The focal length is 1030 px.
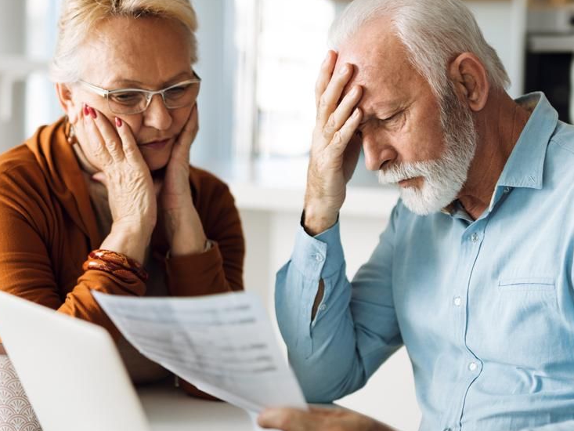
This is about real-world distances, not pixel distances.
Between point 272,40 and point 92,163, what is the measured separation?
5.45 metres

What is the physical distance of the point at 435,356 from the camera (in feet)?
4.76

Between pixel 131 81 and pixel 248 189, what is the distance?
46.3 inches

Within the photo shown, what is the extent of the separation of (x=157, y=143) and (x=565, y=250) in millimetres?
644

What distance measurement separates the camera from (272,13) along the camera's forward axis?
22.5 feet

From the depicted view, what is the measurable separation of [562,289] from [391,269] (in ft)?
1.11

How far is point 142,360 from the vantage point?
4.84 ft

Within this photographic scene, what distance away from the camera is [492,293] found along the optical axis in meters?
1.35

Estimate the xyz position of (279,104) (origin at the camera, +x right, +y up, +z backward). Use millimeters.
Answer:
(-49, 758, -7037)

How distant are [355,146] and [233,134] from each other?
5350 mm

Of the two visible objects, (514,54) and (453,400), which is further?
(514,54)

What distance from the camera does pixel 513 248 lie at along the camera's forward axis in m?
1.33

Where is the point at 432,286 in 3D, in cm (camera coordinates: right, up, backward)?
(21, -10, -146)

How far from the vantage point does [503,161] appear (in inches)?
55.4

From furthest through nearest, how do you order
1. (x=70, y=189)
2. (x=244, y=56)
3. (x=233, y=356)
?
(x=244, y=56)
(x=70, y=189)
(x=233, y=356)

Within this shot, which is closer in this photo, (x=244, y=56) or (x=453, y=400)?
(x=453, y=400)

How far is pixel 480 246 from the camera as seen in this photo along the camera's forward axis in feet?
4.53

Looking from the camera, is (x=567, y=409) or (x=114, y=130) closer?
(x=567, y=409)

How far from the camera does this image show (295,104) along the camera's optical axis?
7.05 meters

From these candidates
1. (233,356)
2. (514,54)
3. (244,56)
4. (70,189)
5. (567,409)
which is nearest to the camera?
(233,356)

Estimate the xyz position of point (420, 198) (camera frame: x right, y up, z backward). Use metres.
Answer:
(0.18, 0.02, -1.39)

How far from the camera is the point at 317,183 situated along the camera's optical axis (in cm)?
147

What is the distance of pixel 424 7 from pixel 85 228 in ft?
1.92
